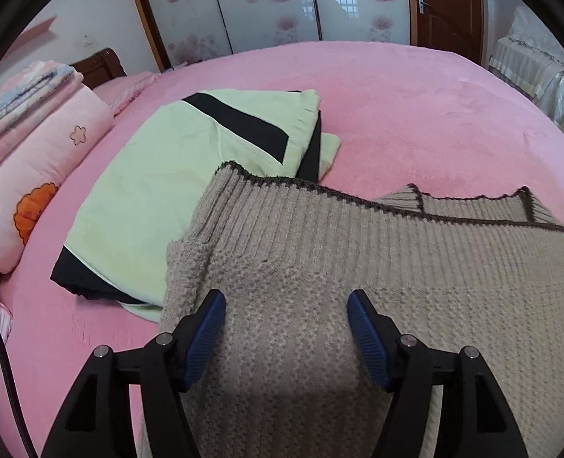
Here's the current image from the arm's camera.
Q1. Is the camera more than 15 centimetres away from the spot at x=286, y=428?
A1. nope

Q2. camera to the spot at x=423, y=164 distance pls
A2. 21.8 centimetres

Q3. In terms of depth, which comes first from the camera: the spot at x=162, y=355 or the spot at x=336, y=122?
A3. the spot at x=162, y=355

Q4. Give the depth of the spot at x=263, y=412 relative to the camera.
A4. 8.3 centimetres

